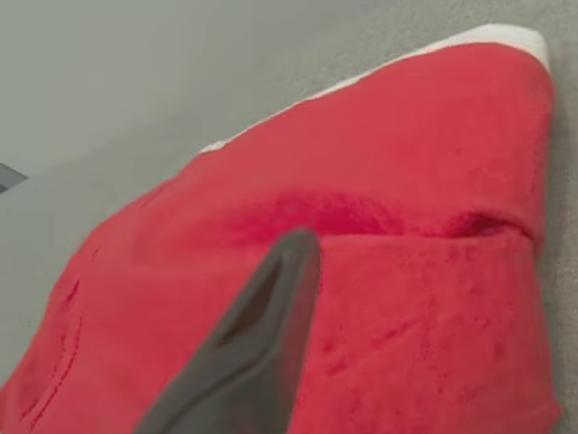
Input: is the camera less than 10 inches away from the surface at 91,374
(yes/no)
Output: Yes
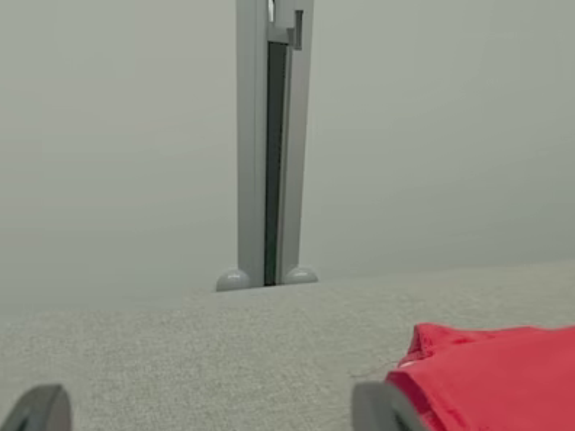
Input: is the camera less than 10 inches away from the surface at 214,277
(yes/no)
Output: No
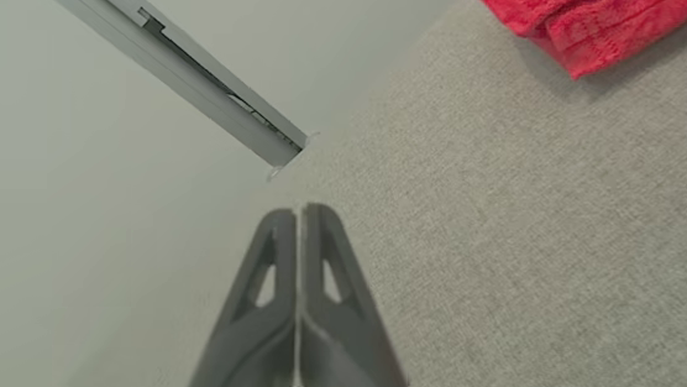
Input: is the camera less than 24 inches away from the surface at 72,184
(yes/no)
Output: No
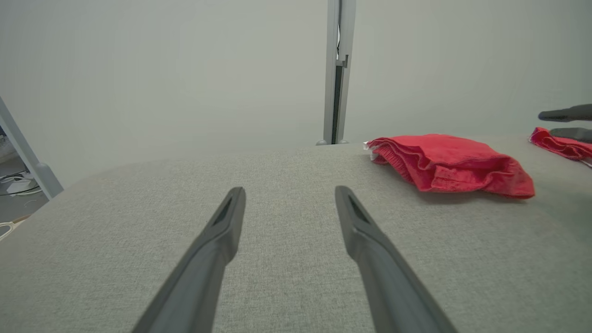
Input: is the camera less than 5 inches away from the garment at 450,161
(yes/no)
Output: No
